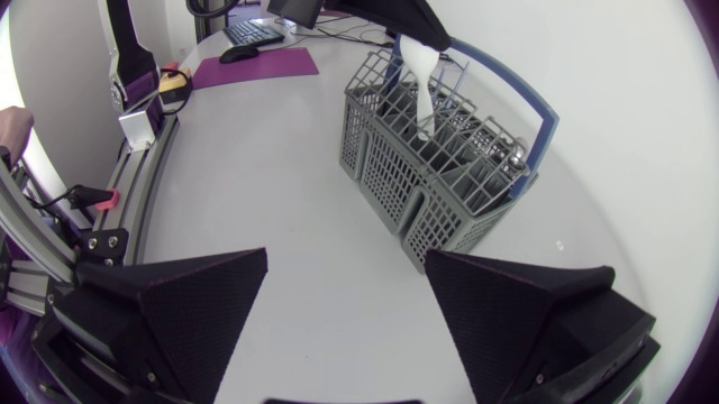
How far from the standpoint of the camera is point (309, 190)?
0.344 metres

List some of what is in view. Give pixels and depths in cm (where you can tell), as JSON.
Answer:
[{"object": "smooth table", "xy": [281, 168], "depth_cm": 36.5}, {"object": "grey lattice cutlery basket", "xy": [451, 178], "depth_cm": 22.0}, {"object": "white flat strip", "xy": [421, 73]}]

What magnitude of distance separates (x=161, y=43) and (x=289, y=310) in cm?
287.5

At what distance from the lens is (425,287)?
0.265 m

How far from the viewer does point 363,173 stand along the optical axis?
0.328 meters

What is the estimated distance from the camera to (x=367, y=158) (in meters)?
0.298

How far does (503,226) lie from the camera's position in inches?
13.29

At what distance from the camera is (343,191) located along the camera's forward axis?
0.348 m

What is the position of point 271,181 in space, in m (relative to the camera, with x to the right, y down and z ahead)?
(-0.109, -0.011, 0.346)

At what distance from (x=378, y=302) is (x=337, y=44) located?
2.844 feet

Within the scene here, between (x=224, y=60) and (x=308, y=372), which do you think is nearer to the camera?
(x=308, y=372)

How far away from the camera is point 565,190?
0.427 meters

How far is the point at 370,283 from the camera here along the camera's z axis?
0.263 metres

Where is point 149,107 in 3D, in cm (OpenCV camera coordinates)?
(-31.5, -13.0, 29.7)

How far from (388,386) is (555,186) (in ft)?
1.697

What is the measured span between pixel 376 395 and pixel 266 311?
5.44 inches

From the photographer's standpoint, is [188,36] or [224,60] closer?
[224,60]
